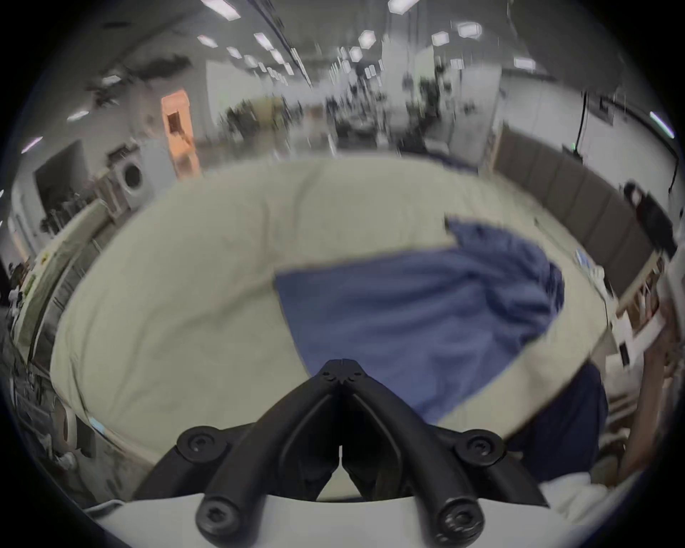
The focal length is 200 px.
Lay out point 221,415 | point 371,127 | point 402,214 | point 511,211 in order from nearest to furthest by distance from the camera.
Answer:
point 221,415 < point 402,214 < point 511,211 < point 371,127

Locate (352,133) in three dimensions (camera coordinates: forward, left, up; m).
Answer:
(3.405, -0.201, 2.815)

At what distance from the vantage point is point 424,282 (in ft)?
0.941

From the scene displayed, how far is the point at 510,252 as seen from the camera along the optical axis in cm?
33.8

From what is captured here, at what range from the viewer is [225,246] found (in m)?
0.338

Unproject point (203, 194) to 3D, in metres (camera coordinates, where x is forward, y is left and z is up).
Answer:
(0.508, 0.437, 0.253)

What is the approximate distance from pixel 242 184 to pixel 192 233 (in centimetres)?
24.5

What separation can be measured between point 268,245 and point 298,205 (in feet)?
0.469

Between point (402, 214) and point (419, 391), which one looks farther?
point (402, 214)

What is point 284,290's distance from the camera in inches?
10.75

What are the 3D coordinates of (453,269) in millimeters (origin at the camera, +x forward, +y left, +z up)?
(305, -184, 8)

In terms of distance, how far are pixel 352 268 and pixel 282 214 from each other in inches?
8.26

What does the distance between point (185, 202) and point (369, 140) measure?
3315mm

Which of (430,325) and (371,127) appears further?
(371,127)

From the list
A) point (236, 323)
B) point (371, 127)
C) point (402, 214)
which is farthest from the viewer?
point (371, 127)

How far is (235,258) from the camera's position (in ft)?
1.042

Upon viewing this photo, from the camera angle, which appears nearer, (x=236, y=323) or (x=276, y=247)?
(x=236, y=323)

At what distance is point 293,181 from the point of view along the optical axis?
0.532 meters

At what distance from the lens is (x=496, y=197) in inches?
21.90

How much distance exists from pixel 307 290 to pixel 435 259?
8.52 inches

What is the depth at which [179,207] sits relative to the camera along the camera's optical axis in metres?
0.469

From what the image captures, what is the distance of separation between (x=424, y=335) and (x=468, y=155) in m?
3.512

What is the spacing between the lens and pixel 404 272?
29.9cm
